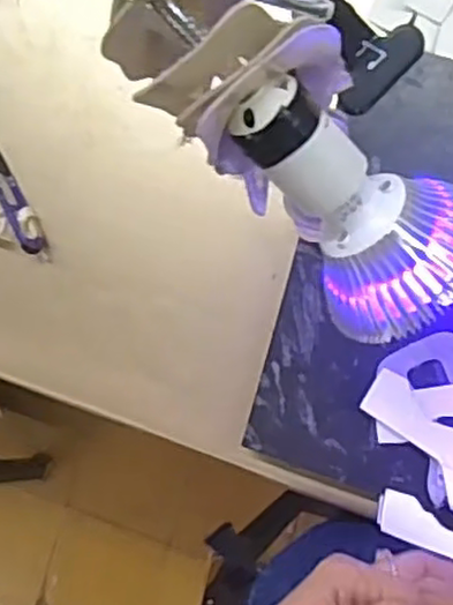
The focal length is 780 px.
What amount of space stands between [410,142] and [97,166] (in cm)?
25.5

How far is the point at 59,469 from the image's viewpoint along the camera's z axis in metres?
1.43

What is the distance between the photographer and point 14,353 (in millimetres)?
659

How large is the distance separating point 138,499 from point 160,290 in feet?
2.91

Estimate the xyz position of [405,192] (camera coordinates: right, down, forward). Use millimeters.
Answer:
(81, -50, 348)

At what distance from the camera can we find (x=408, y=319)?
349 millimetres

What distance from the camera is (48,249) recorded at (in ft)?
2.14

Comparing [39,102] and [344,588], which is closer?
[344,588]

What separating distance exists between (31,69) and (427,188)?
0.41 metres

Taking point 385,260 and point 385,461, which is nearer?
point 385,260

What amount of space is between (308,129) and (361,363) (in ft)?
0.86

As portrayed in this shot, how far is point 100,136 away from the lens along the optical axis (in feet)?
2.13

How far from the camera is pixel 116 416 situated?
641mm

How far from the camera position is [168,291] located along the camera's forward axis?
0.63 m

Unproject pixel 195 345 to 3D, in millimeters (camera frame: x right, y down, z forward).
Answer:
(-23, 34, 624)

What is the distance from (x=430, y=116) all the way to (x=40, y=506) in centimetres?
113.2

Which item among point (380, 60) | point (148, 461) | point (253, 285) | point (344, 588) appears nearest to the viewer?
point (344, 588)

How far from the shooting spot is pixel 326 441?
560 millimetres

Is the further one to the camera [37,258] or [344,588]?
[37,258]

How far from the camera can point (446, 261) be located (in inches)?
13.64

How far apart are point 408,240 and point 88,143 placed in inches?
14.88

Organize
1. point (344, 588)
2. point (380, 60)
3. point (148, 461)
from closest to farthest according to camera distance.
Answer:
point (344, 588) < point (380, 60) < point (148, 461)

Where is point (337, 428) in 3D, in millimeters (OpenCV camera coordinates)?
(80, 91, 558)
